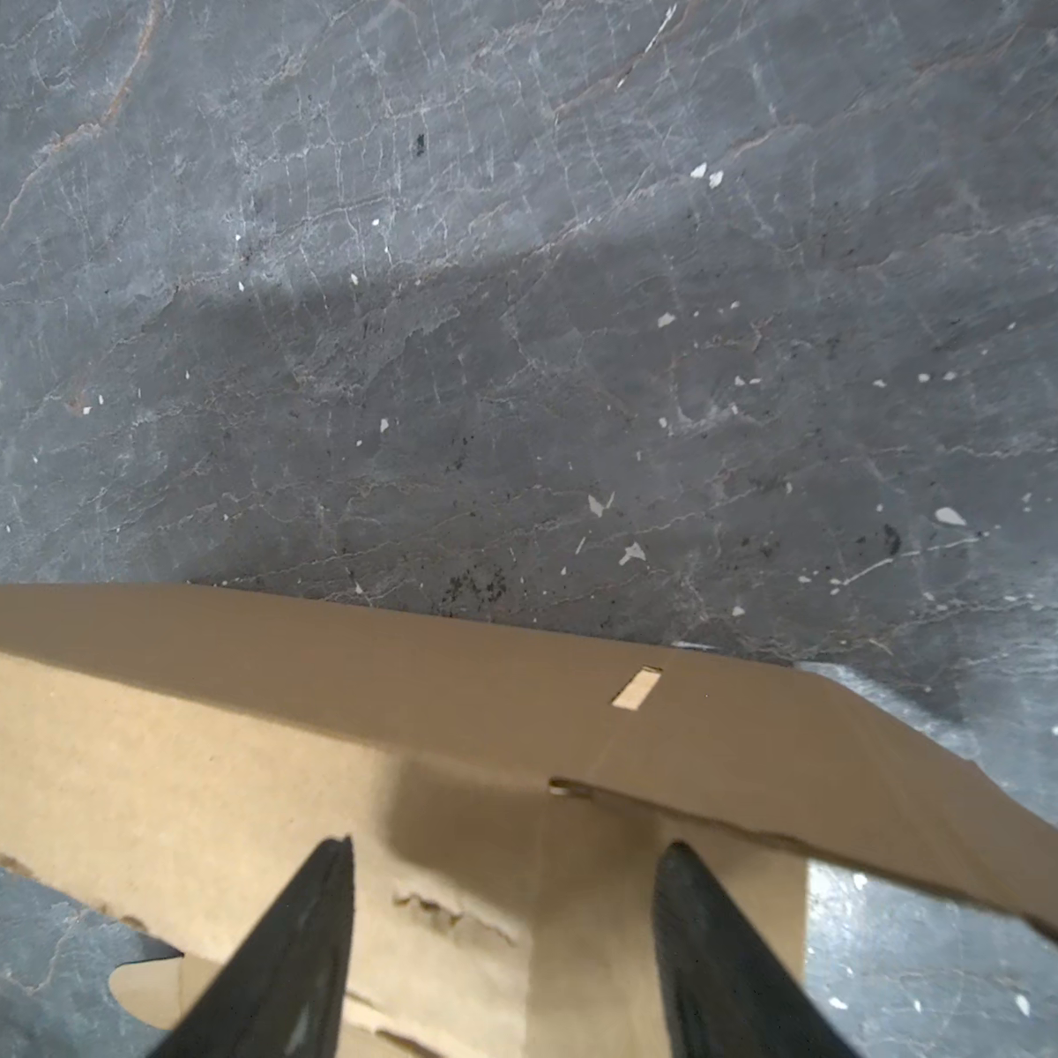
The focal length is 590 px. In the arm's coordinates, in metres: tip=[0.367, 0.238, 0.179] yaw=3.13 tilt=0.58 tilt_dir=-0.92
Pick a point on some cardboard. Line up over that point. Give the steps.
Cardboard: pixel (137, 740)
Spot straight below the gripper: (496, 869)
Offset right in the image ≈ -0.080 m
Offset up in the image ≈ 0.009 m
Image right, in the arm's axes = (cos(yaw), sin(yaw)) = (cos(3.13), sin(3.13)) = (-1.000, 0.012)
Image up, in the arm's axes = (-sin(yaw), cos(yaw)) = (-0.012, -1.000)
Move = offset right × image right + offset up × image up = -0.080 × (-1.000, 0.012) + 0.009 × (-0.012, -1.000) = (0.080, -0.010) m
Goal = tip + move = (0.367, 0.238) + (0.080, -0.010) = (0.447, 0.228) m
Distance to move = √(0.080² + (-0.010)²) = 0.081 m
Lined up before the move (within 0.02 m)? 0.081 ≥ 0.02, so no
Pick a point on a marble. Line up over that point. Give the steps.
Marble: pixel (584, 317)
Spot straight below the gripper: (496, 869)
Offset right in the image ≈ -0.027 m, ignoring height (the point only appears right of the landing spot because of the viewpoint)
Offset up in the image ≈ 0.133 m
Image right, in the arm's axes = (cos(yaw), sin(yaw)) = (cos(3.13), sin(3.13)) = (-1.000, 0.012)
Image up, in the arm's axes = (-sin(yaw), cos(yaw)) = (-0.012, -1.000)
Move = offset right × image right + offset up × image up = -0.027 × (-1.000, 0.012) + 0.133 × (-0.012, -1.000) = (0.025, -0.133) m
Goal = tip + move = (0.367, 0.238) + (0.025, -0.133) = (0.392, 0.105) m
Distance to move = √(0.025² + (-0.133)²) = 0.135 m
Lined up before the move (within 0.02 m)? 0.135 ≥ 0.02, so no
